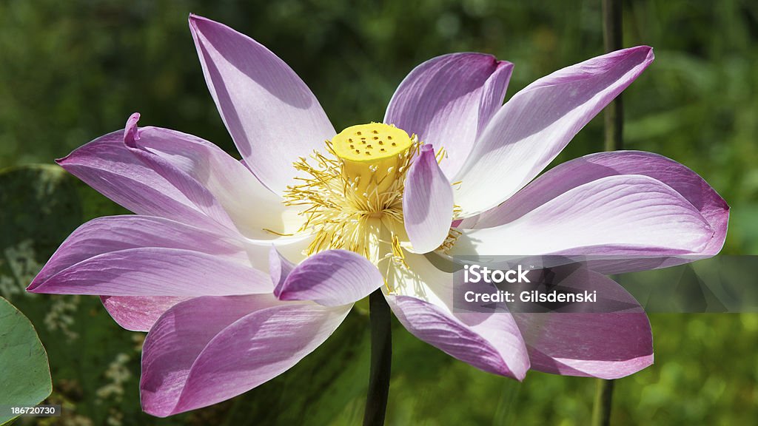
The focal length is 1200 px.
**Question:** Would a 20 millimetres slot accommodate the flower center at (x=355, y=191) widthwise? Reply YES or NO.
**Answer:** NO

**Question:** Does the yellow seed pod measure wider than 58 millimetres across? Reply YES or NO.
**Answer:** NO

**Question:** Of the curled petal at (x=178, y=182) and the flower center at (x=355, y=191), which lies nearer to the camera?
**Answer:** the curled petal

